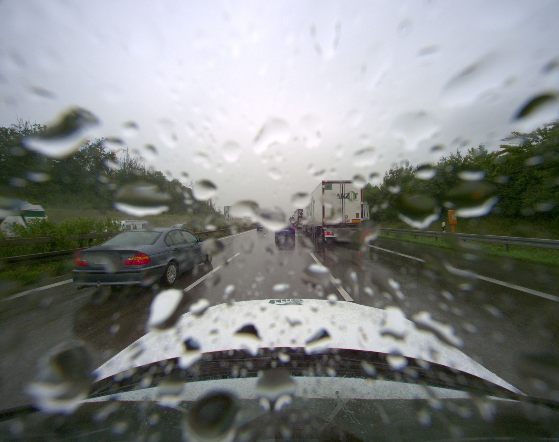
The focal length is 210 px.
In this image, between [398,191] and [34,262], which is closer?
[34,262]

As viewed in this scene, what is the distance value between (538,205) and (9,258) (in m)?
19.9

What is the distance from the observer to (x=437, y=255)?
41.7ft

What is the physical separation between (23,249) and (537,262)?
16949 mm

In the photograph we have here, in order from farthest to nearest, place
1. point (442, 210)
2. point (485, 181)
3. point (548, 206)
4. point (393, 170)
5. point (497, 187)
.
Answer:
1. point (393, 170)
2. point (442, 210)
3. point (485, 181)
4. point (497, 187)
5. point (548, 206)

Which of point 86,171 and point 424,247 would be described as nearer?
point 424,247

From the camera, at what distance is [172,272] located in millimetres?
4925

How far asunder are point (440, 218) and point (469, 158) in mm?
5236

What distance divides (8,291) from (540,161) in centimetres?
2152

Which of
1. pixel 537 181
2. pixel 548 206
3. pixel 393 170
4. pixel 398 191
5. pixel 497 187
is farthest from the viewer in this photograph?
pixel 393 170

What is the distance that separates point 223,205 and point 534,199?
29.7 metres

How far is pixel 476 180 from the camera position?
13.9 meters

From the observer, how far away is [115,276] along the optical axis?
3839 millimetres

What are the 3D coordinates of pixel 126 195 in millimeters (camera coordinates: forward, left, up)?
(64178, 48244, 7209)

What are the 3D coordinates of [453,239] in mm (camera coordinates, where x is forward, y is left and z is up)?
(12018, -9799, -1109)

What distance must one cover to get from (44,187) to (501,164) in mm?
96343

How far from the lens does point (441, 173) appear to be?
17625mm

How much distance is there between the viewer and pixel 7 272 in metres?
5.24

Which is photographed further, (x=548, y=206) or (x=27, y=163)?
(x=27, y=163)

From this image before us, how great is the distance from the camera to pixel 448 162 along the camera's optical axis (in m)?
16.7

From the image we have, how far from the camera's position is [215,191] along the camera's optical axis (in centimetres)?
3034

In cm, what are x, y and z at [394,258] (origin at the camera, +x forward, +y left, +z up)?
(2463, -1308, -451)

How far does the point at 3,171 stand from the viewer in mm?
44622
